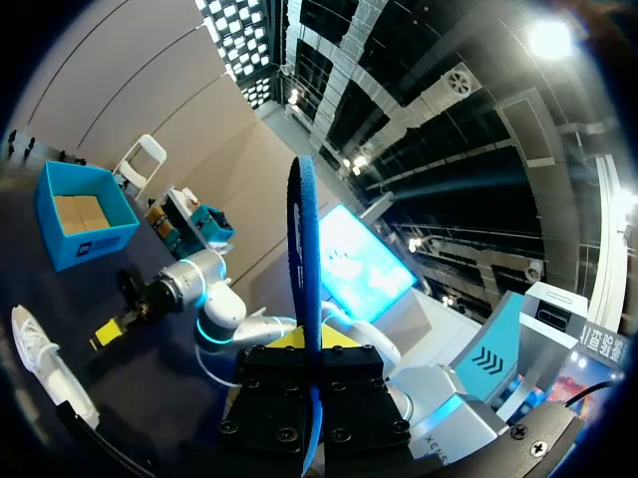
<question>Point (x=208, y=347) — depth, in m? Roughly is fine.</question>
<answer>around 0.4 metres</answer>
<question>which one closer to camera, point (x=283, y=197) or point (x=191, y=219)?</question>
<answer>point (x=191, y=219)</answer>
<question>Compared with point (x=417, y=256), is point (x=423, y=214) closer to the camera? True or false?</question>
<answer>true</answer>
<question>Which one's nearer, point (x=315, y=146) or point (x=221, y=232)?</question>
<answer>point (x=221, y=232)</answer>
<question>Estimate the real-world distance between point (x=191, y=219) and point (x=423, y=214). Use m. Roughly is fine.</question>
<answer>around 7.7 metres</answer>
